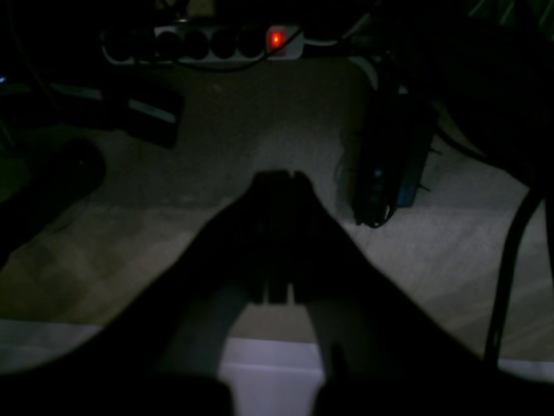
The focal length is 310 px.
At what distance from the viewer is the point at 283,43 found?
44.0 centimetres

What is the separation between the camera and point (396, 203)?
0.65 m

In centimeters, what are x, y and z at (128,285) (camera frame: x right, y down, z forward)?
(-45.0, 23.6, 94.5)

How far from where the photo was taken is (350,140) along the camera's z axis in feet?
2.05

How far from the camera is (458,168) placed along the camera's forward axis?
680 millimetres

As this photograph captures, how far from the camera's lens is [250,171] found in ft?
2.23

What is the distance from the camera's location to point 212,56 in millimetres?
457

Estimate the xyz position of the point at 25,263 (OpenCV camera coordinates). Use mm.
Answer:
(-754, 167, 921)

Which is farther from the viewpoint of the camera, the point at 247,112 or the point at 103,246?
the point at 103,246

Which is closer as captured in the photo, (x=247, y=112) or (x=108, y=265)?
(x=247, y=112)

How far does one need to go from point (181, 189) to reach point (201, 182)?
0.06 meters

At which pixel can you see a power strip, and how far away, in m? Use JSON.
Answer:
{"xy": [204, 43], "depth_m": 0.447}

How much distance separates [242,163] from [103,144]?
301 mm

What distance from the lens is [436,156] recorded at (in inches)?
26.17

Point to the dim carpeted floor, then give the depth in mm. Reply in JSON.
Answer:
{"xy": [256, 138], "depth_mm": 634}

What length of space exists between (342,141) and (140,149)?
16.70 inches

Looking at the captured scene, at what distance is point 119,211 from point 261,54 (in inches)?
21.29

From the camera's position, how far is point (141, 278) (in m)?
0.92
